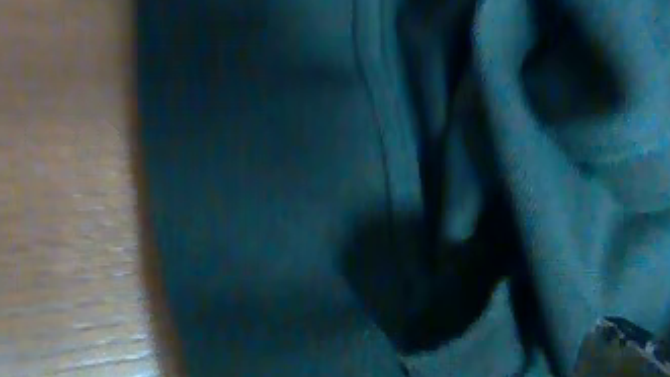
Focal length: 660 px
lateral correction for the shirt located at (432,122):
right
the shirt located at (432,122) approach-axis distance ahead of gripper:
0.082 m
